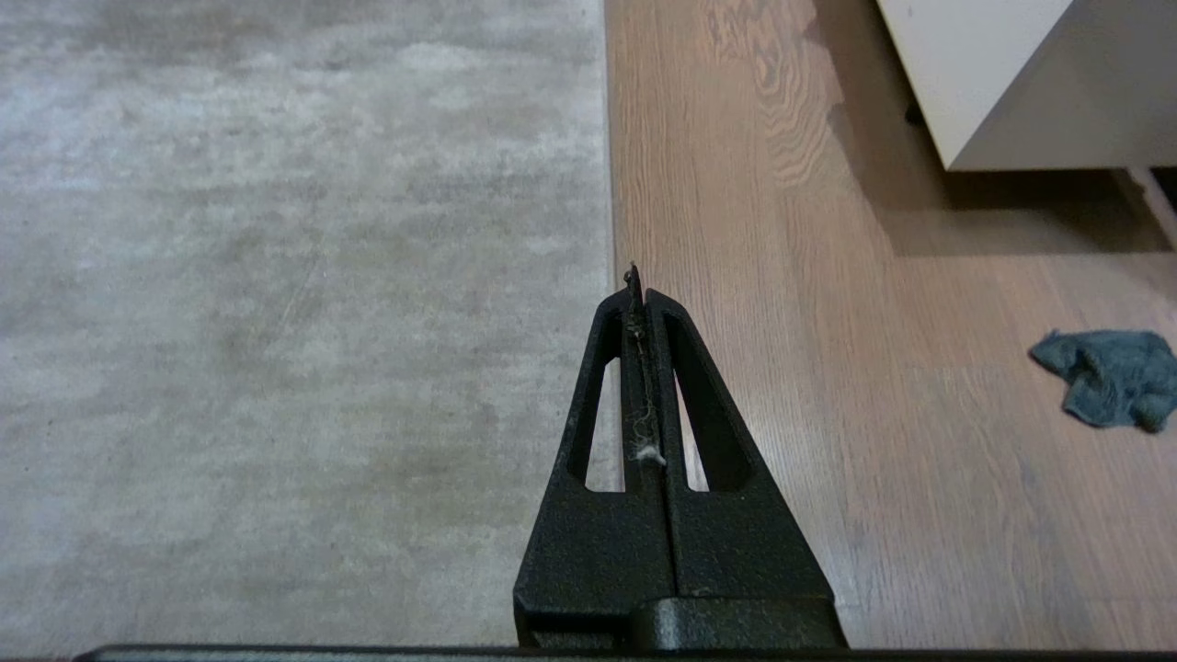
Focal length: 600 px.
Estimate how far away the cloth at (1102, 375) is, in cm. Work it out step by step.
Real span ≈ 13.0 cm
Opposite edges: (1102, 329), (1102, 428)
Apparent span = 428 - 329 = 99 px
Distance from the camera = focal length × real span / apparent span = 600 × 13.0 / 99 = 78.8 cm
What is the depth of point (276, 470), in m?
0.748
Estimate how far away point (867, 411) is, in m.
0.776
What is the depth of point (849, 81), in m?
1.070
